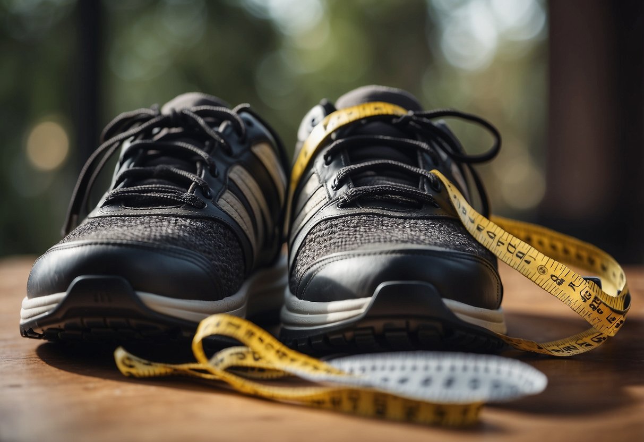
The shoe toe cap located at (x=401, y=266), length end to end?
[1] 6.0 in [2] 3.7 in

2

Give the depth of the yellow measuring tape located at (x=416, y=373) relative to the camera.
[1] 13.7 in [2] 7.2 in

1

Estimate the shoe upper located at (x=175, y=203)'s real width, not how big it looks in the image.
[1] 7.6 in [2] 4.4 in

2

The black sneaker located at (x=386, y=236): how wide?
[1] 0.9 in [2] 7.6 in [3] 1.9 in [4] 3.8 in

4

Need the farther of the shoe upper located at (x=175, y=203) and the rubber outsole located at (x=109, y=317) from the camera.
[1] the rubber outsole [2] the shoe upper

2

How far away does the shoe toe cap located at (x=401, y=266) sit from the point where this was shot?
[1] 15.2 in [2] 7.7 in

1

